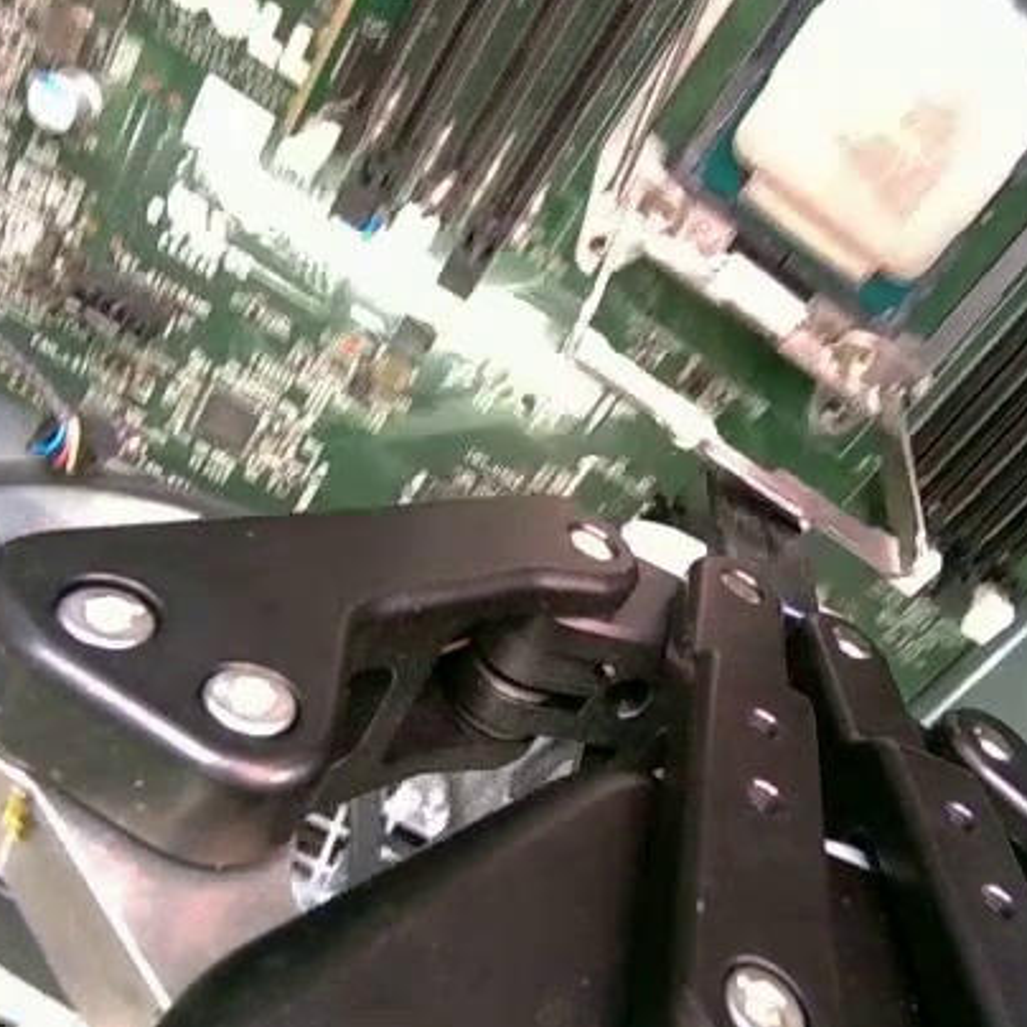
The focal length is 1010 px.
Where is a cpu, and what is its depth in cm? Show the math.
Location: (898, 113)
Endpoints: (763, 42), (987, 205)
Apparent size = √((987 - 763)² + (205 - 42)²) = 277 px
True size ≈ 4.7 cm
Distance = focal length · true size / apparent size = 1010 · 4.7 / 277 = 17.1 cm
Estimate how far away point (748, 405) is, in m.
0.20
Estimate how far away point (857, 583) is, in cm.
22.4
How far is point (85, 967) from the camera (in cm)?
6.7
